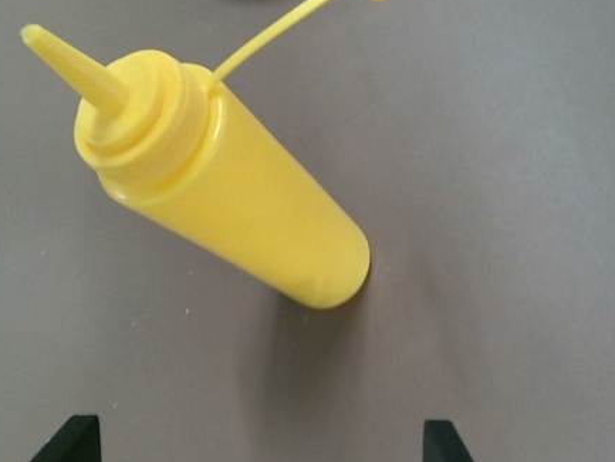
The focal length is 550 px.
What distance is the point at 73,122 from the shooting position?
1.306 feet

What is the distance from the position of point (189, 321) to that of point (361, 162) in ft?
0.41

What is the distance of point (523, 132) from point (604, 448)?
139mm

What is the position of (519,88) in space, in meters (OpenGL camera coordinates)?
(0.103, 0.069, -0.267)

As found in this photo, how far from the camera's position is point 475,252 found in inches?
9.75

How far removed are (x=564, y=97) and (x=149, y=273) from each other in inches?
9.36

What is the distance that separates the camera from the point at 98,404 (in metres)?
0.30

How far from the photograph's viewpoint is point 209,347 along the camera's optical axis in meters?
0.28

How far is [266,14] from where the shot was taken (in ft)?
1.17

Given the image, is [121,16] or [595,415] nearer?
[595,415]

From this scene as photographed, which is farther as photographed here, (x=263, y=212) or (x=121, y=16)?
(x=121, y=16)

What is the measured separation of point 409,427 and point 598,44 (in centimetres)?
19.7

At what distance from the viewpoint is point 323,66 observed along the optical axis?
0.32 meters

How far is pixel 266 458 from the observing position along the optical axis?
9.93 inches

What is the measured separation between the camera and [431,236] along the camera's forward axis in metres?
0.26

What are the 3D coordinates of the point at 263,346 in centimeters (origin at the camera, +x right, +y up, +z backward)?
(-2.2, -5.7, -27.3)

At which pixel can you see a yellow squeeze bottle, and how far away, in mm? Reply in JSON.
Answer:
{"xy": [223, 194], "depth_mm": 159}

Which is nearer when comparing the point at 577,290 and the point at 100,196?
the point at 577,290
